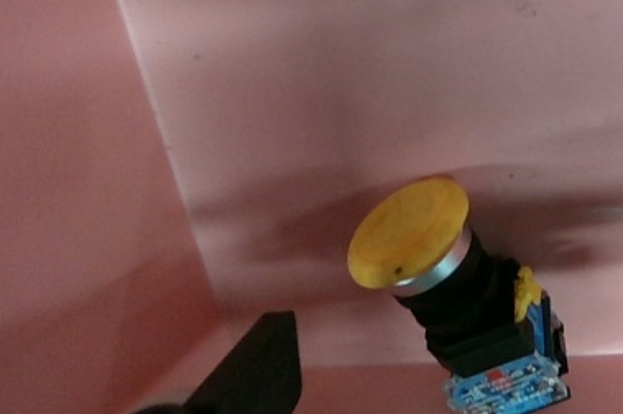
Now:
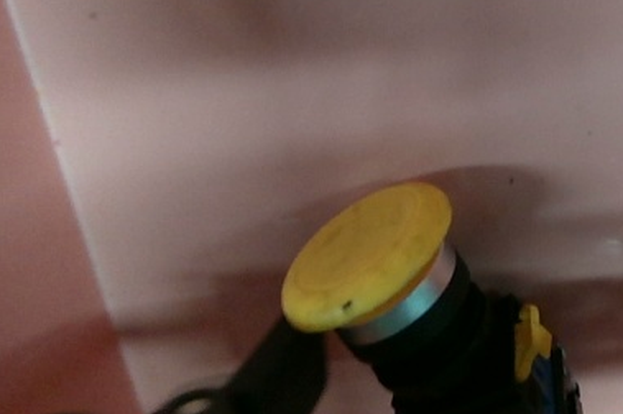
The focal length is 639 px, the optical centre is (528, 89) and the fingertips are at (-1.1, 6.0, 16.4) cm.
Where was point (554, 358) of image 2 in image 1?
[544, 304]
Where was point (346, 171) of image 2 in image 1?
[387, 167]
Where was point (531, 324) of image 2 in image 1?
[526, 280]
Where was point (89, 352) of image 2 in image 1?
[181, 284]
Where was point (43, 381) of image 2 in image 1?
[136, 314]
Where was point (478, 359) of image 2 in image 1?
[487, 305]
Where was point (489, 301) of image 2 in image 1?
[495, 263]
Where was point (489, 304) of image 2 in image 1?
[495, 266]
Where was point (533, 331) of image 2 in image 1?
[527, 284]
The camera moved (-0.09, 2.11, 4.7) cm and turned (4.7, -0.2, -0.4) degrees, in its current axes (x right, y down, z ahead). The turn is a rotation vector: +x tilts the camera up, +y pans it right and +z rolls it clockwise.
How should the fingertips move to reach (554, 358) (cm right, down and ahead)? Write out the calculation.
Same point in image 1: (544, 304)
Lens distortion: small
Without the rotation = (544, 304) rotated by (-4.7, 0.2, 0.4) degrees = (545, 364)
Shift in x = 545 - 554 = -9 px, too small to triangulate
Depth ≈ 15.8 cm
Right of the camera = (x - centre x) * depth / focal length = (554 - 528) * 15.8 / 639 = 0.6 cm
Down from the camera = (y - centre y) * depth / focal length = (358 - 89) * 15.8 / 639 = 6.7 cm
Offset = (right, down, depth) - fingertips = (0.6, 6.7, 15.8) - (-1.1, 6.0, 16.4) = (1.7, 0.7, -0.6) cm
Between the fingers? yes
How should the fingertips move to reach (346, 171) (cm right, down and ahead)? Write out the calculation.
Same point in image 1: (387, 167)
Lens distortion: small
Without the rotation = (387, 167) rotated by (-4.7, 0.2, 0.4) degrees = (387, 220)
Shift in y = 220 - 171 = 49 px
Pixels from centre = 220 - 89 = 131 px
Depth = (focal length * move down - pixels from centre * move ahead) / shift = (639 * 2.11 - 131 * 4.7) / 49 = (1348.29 - 615.7) / 49 = 732.59 / 49 = 15.0 cm
Right of the camera = (x - centre x) * depth / focal length = (346 - 528) * 15.0 / 639 = -4.3 cm
Down from the camera = (y - centre y) * depth / focal length = (171 - 89) * 15.0 / 639 = 1.9 cm
Offset = (right, down, depth) - fingertips = (-4.3, 1.9, 15.0) - (-1.1, 6.0, 16.4) = (-3.2, -4.1, -1.4) cm
Between the fingers? no
